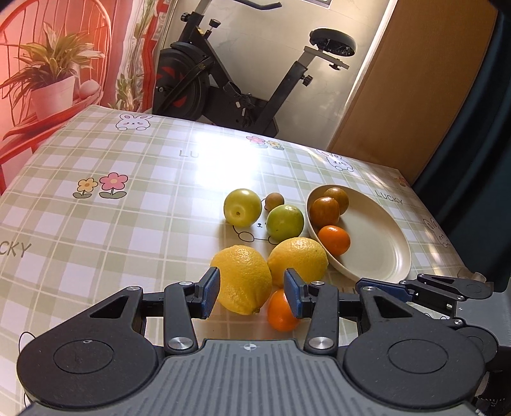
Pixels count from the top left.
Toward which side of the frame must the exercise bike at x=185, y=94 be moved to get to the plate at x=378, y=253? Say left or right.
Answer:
Right.
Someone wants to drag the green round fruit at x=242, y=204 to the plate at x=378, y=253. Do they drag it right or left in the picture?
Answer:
Right.
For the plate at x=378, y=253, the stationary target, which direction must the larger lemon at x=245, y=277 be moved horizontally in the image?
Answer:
Right.
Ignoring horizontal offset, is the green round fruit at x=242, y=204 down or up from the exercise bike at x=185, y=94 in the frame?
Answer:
Down.
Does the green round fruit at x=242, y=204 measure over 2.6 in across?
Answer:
No.
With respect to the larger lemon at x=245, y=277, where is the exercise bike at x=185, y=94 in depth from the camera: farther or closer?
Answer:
Farther.
